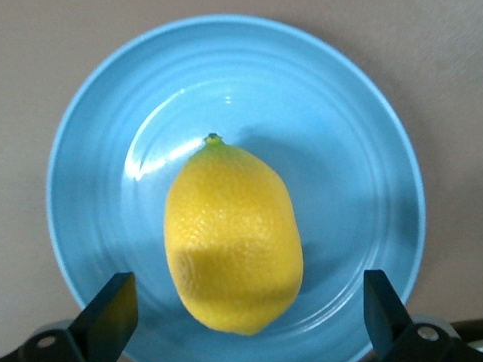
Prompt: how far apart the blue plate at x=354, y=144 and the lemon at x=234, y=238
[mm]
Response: 75 mm

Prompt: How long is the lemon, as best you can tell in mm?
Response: 87 mm

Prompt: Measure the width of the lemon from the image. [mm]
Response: 57 mm

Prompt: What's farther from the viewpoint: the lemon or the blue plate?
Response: The blue plate

